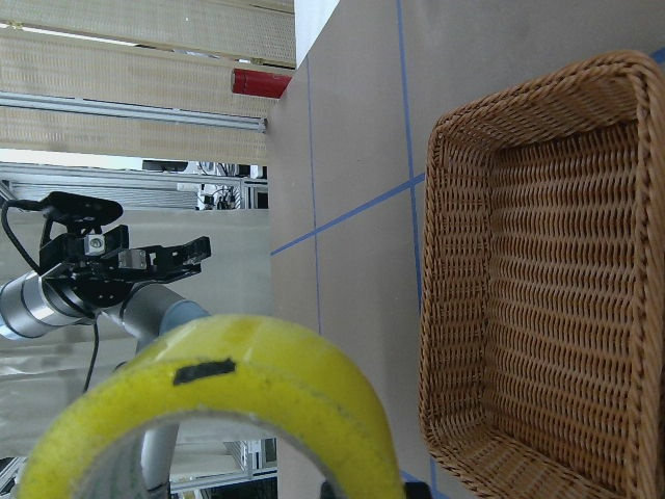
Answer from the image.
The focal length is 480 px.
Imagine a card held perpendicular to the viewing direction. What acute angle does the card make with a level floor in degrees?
69
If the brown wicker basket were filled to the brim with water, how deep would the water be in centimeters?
6.0
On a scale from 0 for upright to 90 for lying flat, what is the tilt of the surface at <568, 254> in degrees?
87
